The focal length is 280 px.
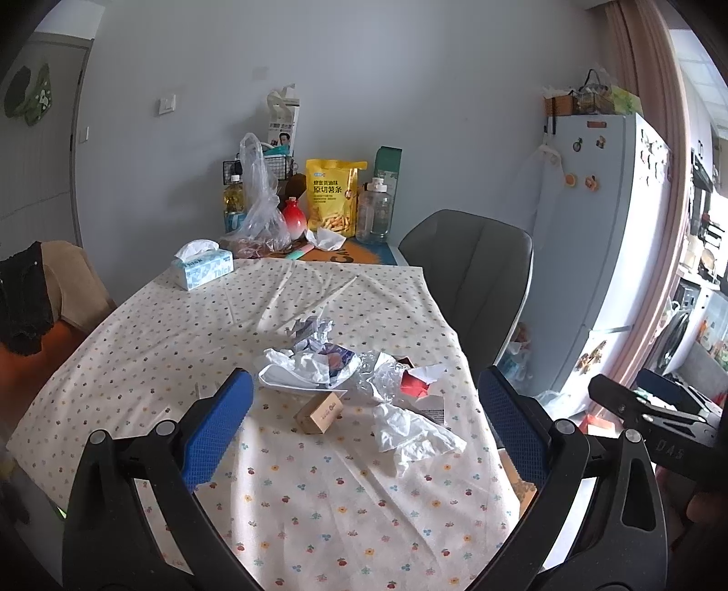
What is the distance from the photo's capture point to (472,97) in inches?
36.84

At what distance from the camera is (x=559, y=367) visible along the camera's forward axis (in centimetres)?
96.6

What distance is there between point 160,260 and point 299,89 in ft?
3.515

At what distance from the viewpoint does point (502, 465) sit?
0.257 metres

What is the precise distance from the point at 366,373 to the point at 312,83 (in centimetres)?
113.1

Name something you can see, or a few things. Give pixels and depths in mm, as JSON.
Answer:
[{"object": "crumpled tissue", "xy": [410, 432], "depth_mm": 262}, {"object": "grey paper ball", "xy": [312, 330], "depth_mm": 365}, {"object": "small brown cardboard box", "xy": [319, 413], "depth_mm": 268}, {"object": "white wrapper wad", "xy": [300, 371], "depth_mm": 294}, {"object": "torn red-and-white carton", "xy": [421, 382], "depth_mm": 340}, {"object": "flower-print tablecloth", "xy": [182, 337], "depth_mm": 398}]

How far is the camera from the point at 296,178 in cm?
101.3

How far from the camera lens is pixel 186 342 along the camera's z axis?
1.271 feet

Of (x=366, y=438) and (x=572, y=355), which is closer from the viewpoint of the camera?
(x=366, y=438)

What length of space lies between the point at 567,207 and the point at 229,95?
1.527m

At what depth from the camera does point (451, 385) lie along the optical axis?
365mm

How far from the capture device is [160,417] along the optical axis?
24.9 cm

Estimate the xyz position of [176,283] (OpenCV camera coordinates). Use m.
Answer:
(-0.453, -0.017, 0.567)

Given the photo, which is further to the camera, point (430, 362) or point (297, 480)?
point (430, 362)

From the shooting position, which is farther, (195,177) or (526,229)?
(526,229)

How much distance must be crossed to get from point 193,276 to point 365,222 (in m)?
0.599

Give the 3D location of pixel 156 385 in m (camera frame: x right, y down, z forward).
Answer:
(-0.286, 0.131, 0.292)

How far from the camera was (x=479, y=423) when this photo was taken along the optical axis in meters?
0.302
